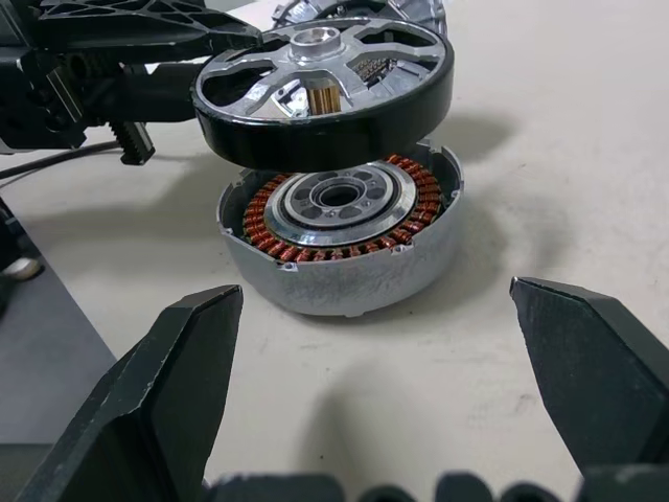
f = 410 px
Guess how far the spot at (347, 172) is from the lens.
17.0 centimeters
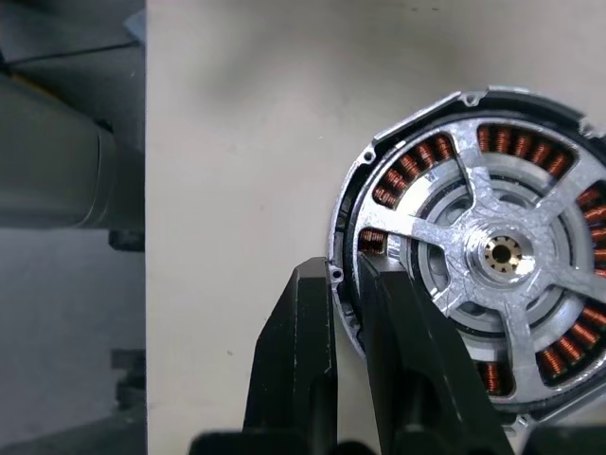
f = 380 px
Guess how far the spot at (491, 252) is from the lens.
10.4 centimeters
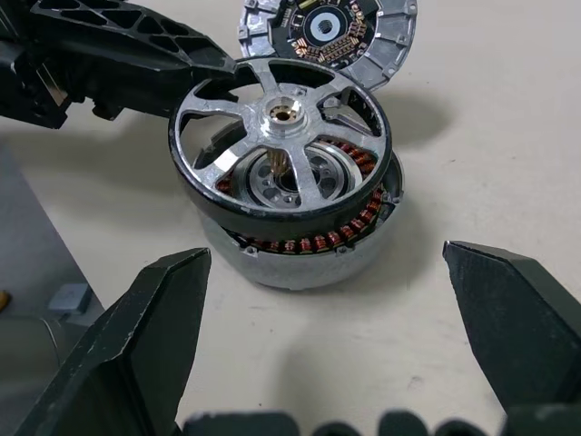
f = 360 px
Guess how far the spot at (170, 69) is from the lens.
13.3 centimeters
